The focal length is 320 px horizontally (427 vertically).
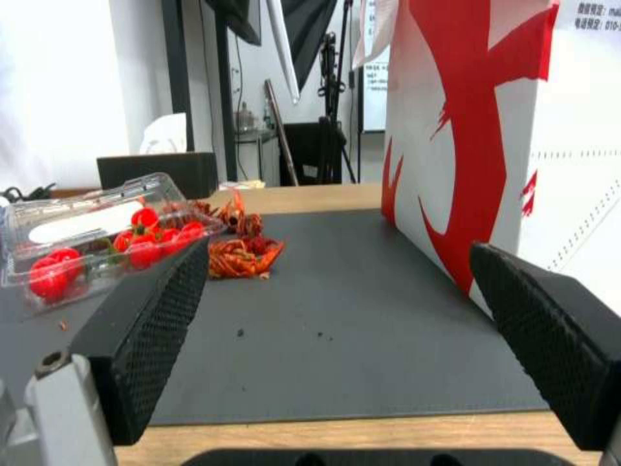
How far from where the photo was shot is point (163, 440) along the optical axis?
0.168 m

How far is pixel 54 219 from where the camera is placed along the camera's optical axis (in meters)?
0.410

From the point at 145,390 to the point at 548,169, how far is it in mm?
239

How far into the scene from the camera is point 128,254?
32.4cm

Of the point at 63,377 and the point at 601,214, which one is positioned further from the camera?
the point at 601,214

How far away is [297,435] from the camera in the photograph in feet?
0.542

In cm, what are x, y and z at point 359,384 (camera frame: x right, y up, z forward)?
(3.0, -7.0, 19.3)

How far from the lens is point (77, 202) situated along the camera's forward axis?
439mm

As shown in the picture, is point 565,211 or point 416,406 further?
point 565,211

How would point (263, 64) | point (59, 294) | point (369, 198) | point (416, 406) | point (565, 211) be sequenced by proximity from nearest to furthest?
point (416, 406) < point (565, 211) < point (59, 294) < point (369, 198) < point (263, 64)

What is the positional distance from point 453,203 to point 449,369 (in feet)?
0.399

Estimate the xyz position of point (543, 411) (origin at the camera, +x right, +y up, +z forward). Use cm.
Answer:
(12.6, -7.2, 16.7)

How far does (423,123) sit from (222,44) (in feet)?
3.872

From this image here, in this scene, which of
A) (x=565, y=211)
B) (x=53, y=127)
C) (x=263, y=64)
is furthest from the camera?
(x=263, y=64)

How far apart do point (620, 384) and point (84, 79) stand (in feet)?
2.928

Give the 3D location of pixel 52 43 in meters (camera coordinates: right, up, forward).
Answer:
(-0.603, 0.333, 0.723)

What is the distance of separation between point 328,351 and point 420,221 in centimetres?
18.0

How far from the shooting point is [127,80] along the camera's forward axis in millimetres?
774

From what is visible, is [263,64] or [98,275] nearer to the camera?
[98,275]

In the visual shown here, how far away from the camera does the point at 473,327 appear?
0.235 metres

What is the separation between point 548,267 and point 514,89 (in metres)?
0.094

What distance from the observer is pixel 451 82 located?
266mm

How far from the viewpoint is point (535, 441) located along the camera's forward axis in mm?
153
